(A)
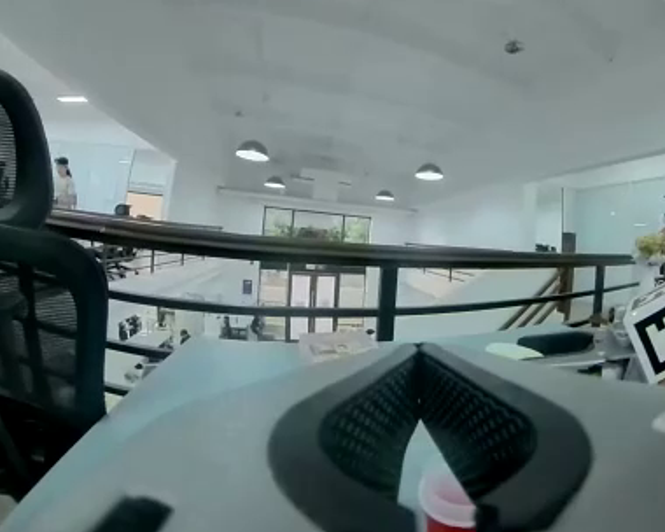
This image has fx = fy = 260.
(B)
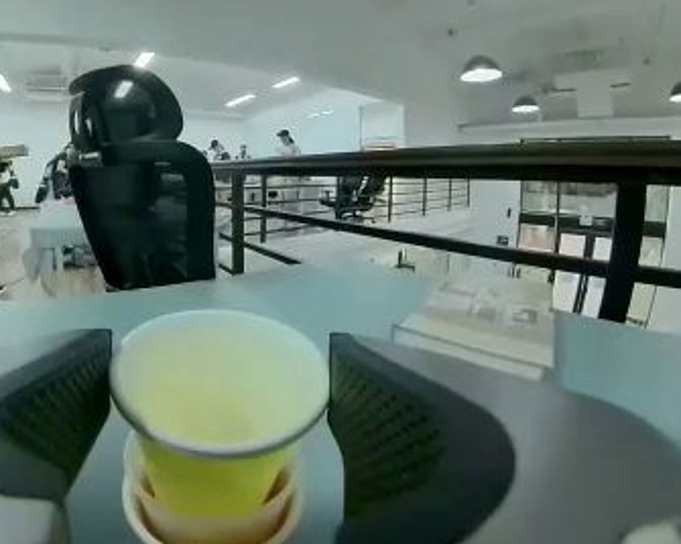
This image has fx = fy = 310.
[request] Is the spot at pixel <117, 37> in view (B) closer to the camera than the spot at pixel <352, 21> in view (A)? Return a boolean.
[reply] true
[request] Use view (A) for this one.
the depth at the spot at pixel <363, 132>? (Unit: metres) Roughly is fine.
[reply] 5.2
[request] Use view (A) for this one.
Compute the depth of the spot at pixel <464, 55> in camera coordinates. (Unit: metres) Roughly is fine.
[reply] 2.5
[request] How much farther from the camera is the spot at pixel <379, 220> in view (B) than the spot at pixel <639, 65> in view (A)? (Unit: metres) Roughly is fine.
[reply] 4.3
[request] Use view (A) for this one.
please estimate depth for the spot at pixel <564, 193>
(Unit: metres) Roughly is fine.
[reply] 3.8
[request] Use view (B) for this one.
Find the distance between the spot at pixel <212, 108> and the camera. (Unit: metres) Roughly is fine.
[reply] 5.2
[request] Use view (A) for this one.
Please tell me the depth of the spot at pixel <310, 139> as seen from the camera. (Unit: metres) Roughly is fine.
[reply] 5.7
